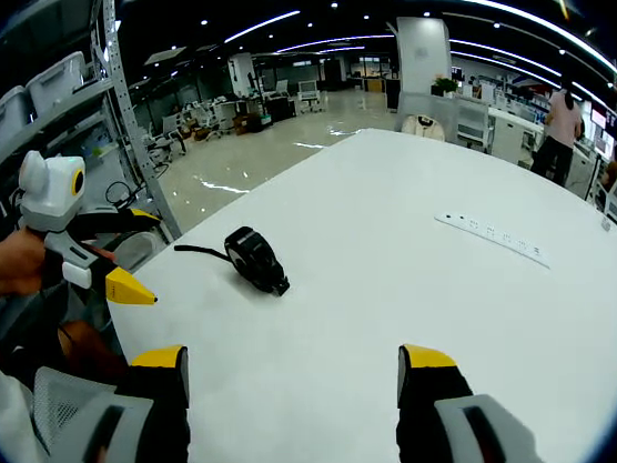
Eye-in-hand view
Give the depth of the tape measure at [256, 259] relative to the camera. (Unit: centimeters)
31.8 centimeters
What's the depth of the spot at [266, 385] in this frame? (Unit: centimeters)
23.1 centimeters
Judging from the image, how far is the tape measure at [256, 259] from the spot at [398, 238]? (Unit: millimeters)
254 millimeters
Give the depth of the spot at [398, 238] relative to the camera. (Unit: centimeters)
40.8 centimeters
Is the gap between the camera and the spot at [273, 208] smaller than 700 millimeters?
Yes
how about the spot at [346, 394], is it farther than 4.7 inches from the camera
Yes
